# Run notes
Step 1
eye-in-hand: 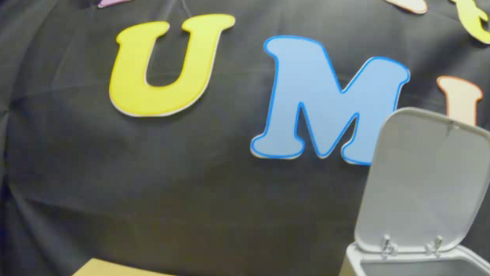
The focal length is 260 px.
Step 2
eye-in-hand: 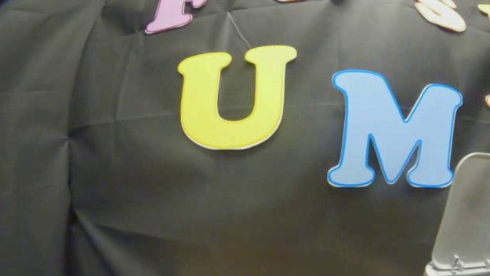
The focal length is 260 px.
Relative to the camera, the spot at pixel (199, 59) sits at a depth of 0.704 meters.
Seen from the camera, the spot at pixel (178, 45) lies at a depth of 0.738 meters.
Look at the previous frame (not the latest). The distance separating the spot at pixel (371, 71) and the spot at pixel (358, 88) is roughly 0.070 meters.
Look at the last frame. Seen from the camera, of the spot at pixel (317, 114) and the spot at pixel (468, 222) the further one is the spot at pixel (317, 114).
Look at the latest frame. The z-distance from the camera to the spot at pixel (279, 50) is 0.655 meters.
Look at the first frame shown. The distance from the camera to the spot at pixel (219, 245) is 0.550 meters.
